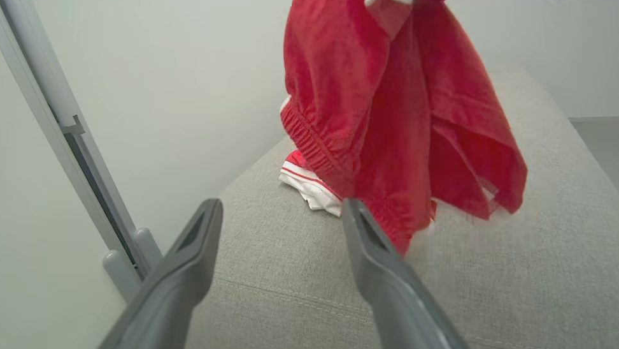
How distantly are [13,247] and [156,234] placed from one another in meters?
0.280

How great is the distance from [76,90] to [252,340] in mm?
523

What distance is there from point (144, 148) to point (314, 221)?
1.580ft

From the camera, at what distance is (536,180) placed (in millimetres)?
355

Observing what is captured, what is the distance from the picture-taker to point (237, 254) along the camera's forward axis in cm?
35.5

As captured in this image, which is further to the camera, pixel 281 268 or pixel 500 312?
pixel 281 268

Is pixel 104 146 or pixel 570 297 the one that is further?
pixel 104 146

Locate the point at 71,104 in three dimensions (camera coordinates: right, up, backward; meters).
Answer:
(-0.420, 0.125, -0.521)

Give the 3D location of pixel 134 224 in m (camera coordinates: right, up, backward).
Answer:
(-0.377, -0.107, -0.645)

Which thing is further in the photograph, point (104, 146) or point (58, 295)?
point (104, 146)

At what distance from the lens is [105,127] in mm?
577

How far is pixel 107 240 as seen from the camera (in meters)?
0.588

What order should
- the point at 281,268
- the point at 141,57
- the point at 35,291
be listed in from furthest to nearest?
the point at 141,57
the point at 35,291
the point at 281,268

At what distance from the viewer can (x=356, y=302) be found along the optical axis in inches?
10.95

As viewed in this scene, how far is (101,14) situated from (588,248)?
0.783 meters

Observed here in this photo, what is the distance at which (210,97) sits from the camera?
2.763ft

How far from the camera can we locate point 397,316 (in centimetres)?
6.4

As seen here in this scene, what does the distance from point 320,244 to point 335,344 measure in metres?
0.098

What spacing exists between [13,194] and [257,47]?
80.4 cm

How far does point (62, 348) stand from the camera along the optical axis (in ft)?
1.658

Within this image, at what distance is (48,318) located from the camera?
48.5cm

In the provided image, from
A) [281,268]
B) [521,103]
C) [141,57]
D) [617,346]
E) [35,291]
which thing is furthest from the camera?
[141,57]

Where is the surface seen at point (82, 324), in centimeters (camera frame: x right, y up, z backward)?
(-42.7, -28.2, -53.9)
